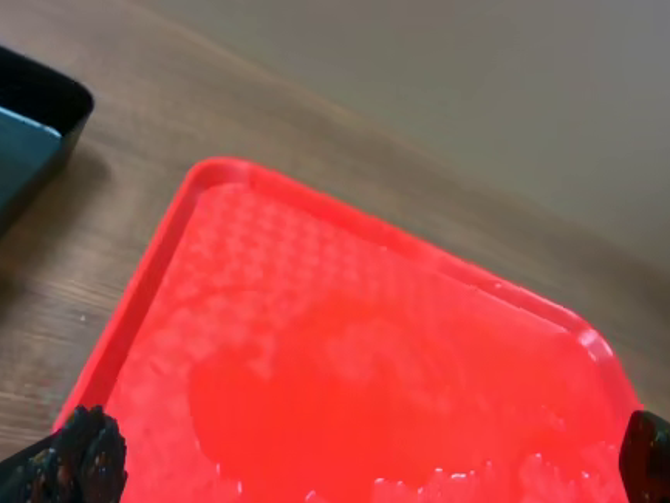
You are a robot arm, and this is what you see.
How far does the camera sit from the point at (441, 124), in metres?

About 0.601m.

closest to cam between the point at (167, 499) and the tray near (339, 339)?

Going with the point at (167, 499).

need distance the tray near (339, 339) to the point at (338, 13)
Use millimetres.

362mm or so.

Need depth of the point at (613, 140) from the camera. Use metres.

Looks like 0.613m.

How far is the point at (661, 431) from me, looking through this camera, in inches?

3.1in.

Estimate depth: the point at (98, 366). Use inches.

8.8in or so.

